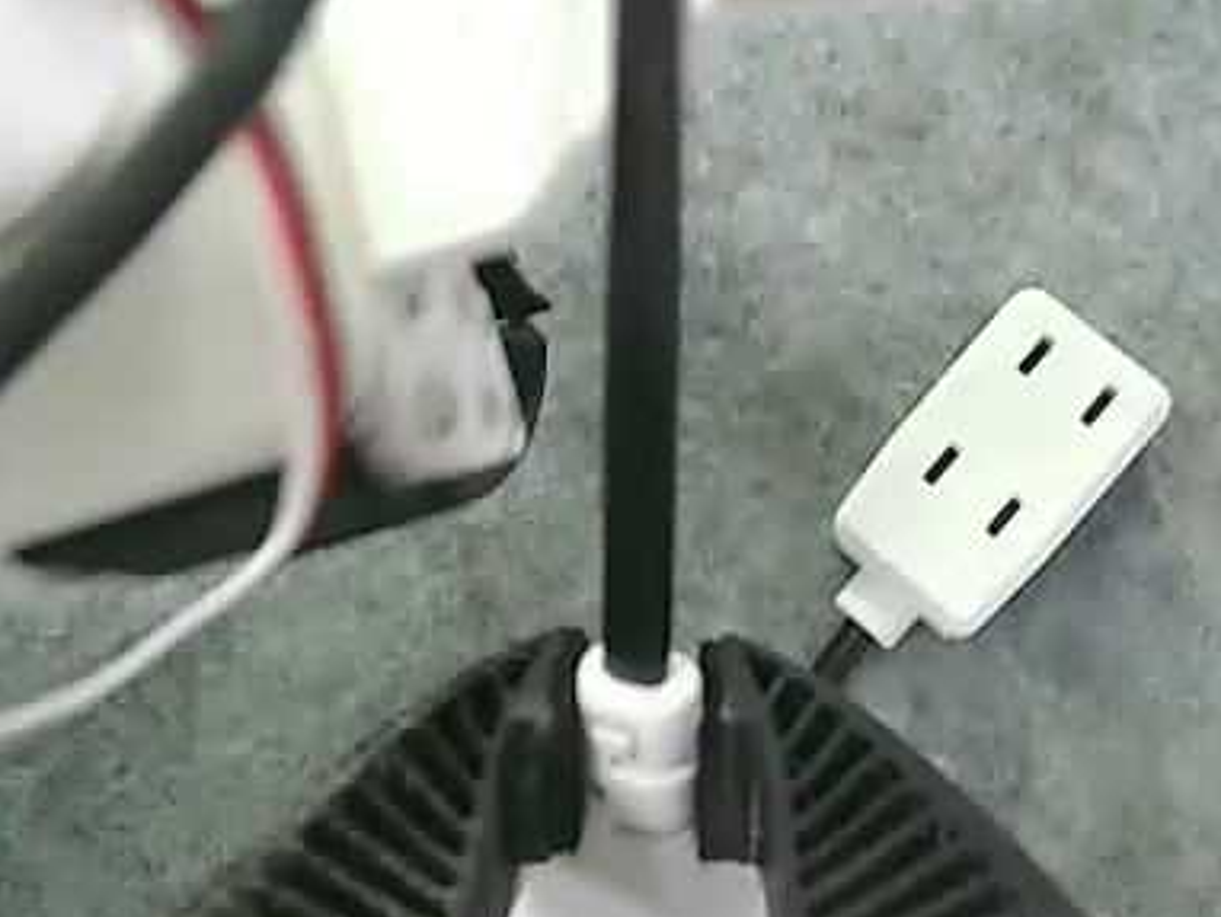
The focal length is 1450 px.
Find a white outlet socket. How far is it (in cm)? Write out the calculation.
Pixel: (1002, 468)
Edge pixels: (856, 628), (1105, 340)
Size in pixels = √((1105 − 856)² + (628 − 340)²) = 381 px
Physical size ≈ 6.0 cm
Distance from the camera = focal length × physical size / size in pixels = 1450 × 6.0 / 381 = 22.8 cm
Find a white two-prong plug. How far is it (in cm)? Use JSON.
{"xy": [640, 915], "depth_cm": 14.1}
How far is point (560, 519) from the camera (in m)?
0.24
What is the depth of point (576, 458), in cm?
24.3
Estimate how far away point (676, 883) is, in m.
0.14
